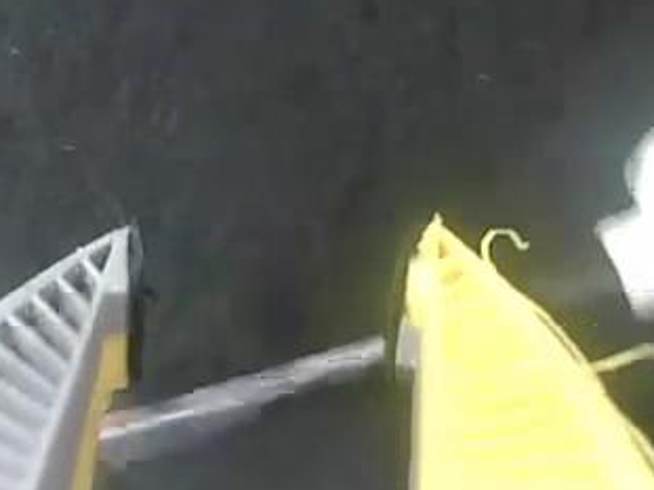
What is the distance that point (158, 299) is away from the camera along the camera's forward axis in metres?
0.17

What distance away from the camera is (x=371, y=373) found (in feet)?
0.51

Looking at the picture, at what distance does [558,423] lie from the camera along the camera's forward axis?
97mm

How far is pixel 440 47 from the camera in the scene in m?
0.17

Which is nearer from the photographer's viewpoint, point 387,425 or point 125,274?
point 125,274

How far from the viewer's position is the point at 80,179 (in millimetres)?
176

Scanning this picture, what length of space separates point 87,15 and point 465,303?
0.11 m

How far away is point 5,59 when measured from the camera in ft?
0.61

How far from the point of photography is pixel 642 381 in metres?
0.15

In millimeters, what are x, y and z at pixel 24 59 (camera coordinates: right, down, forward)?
(-61, -37, 185)

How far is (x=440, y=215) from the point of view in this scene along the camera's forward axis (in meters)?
0.16

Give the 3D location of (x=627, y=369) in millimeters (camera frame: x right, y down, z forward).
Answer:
(44, 18, 149)

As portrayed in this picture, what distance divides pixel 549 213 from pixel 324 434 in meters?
0.05

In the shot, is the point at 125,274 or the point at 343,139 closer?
the point at 125,274

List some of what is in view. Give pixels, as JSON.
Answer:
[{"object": "cable", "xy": [240, 396]}]

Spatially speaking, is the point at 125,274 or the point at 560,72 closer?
the point at 125,274

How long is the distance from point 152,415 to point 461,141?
0.07 metres
